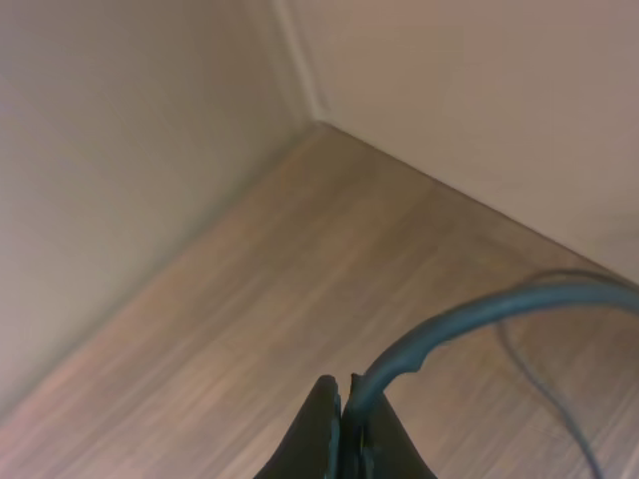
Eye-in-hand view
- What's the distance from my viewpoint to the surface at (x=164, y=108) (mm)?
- 474 mm.
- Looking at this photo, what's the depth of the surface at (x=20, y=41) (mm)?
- 359 mm.
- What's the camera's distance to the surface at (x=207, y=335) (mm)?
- 494 mm.
